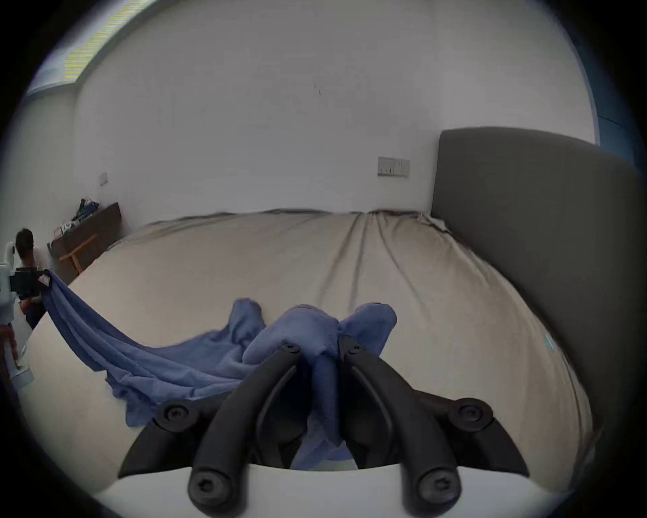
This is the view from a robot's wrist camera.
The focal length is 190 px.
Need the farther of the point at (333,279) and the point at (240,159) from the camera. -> The point at (240,159).
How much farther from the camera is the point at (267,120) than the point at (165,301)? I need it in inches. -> Around 14.7 inches.
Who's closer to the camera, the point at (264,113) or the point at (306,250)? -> The point at (306,250).
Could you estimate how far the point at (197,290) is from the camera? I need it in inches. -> Around 17.4 inches.
